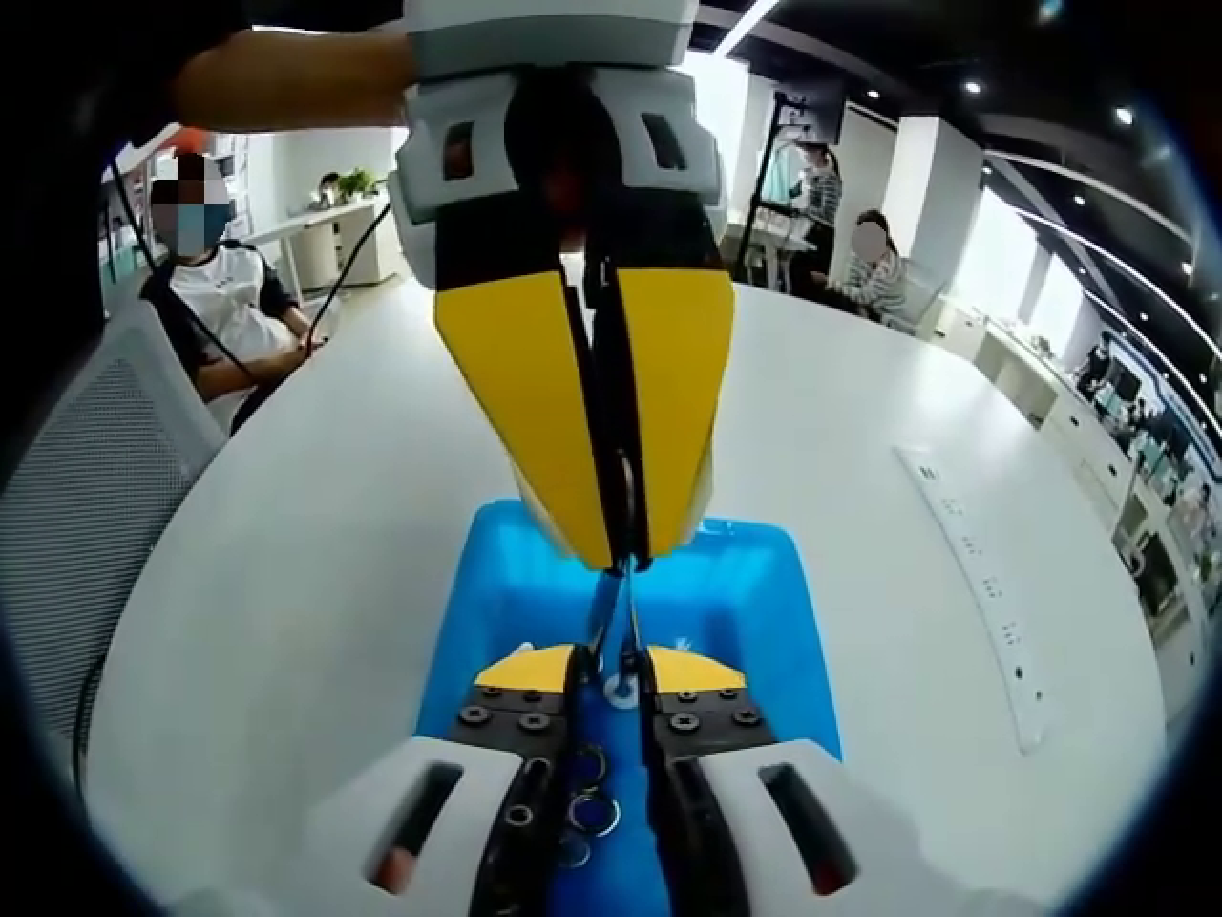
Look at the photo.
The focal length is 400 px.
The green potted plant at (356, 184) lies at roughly 2302 mm from the camera.
